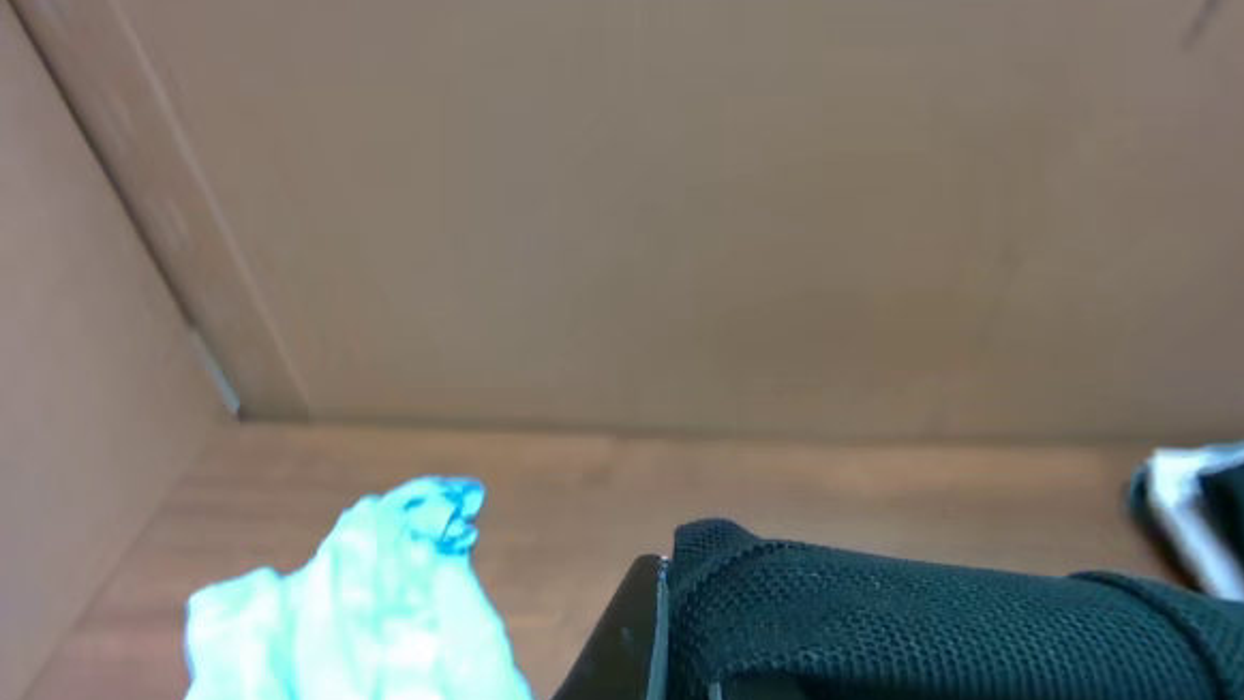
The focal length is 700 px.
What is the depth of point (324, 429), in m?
0.870
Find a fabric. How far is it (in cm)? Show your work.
Position in the image: (358, 643)
Opposite edges: (189, 603), (489, 603)
Apparent size = 489 - 189 = 300 px
Real size ≈ 28.3 cm
Distance = focal length * real size / apparent size = 700 * 28.3 / 300 = 66.0 cm
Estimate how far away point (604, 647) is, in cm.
6.7
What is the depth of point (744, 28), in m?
0.547
